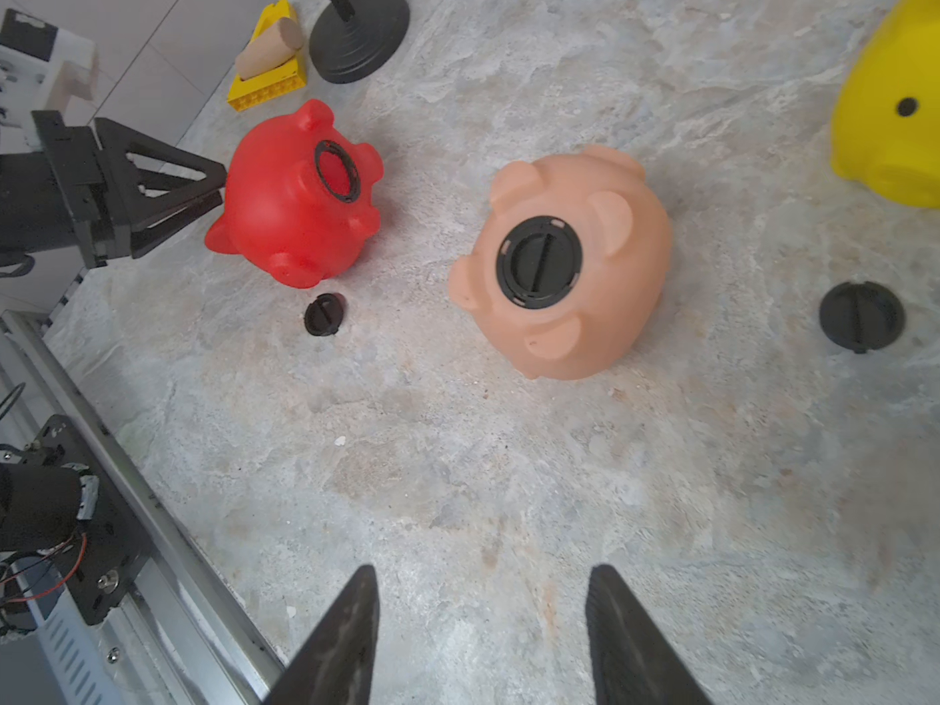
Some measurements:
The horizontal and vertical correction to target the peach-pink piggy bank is 0.037 m to the right and 0.016 m up.
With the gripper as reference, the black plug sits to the left.
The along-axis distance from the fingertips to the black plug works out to 0.274 m.
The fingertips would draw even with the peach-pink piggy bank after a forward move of 0.146 m.
